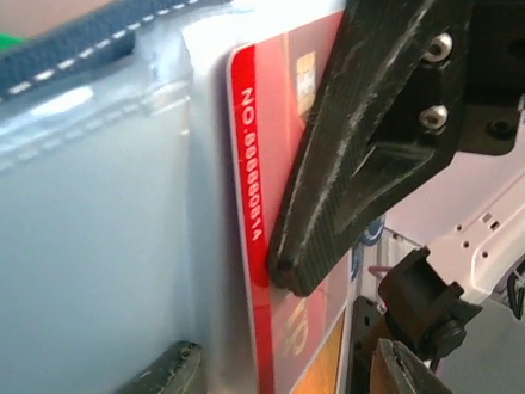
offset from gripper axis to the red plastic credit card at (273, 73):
left 3 millimeters / up 58 millimeters
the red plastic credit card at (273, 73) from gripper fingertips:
58 millimeters
